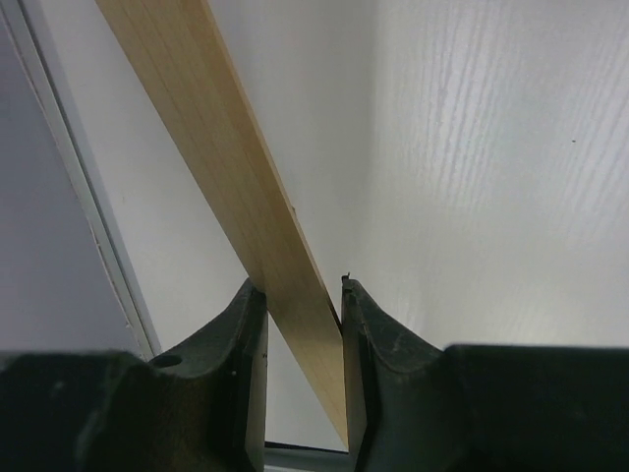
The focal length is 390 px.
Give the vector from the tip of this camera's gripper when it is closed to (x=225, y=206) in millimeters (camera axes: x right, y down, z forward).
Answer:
(-21, -27, -44)

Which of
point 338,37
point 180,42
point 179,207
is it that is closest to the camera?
point 180,42

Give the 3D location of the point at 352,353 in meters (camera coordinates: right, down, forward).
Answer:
(0.008, 0.026, 0.088)

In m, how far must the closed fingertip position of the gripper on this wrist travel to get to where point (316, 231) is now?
0.052

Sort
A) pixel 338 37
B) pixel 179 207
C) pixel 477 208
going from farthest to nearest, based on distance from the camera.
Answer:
pixel 179 207
pixel 477 208
pixel 338 37

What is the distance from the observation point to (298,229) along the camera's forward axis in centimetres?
10.9

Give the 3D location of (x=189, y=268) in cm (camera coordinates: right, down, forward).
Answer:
(-7.3, 1.8, 22.4)

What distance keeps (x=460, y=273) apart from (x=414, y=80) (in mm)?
99

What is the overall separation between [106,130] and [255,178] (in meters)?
0.123

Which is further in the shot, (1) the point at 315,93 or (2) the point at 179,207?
(2) the point at 179,207

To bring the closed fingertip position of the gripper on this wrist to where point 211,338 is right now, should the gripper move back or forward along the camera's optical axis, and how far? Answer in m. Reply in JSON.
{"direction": "back", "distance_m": 0.064}

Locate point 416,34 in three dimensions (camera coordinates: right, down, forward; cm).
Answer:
(3.7, -7.5, 14.2)

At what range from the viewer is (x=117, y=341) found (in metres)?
0.284

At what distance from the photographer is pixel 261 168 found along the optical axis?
0.098 meters

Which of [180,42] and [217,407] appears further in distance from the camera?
[180,42]

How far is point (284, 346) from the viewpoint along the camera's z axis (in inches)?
9.72

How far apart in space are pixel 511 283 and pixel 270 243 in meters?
0.143

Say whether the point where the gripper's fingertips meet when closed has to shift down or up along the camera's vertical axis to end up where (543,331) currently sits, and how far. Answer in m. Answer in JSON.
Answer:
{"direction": "down", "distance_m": 0.033}

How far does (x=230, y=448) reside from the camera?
0.068m

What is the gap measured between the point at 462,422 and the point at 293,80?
0.488ft

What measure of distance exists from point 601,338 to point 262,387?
0.202 m

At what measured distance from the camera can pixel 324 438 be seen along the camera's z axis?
11.93 inches

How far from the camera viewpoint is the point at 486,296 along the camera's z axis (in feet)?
0.665

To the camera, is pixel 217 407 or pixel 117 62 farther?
pixel 117 62

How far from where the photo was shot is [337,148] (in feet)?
0.559

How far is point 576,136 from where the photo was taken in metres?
0.152

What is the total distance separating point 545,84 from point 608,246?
8.5 cm
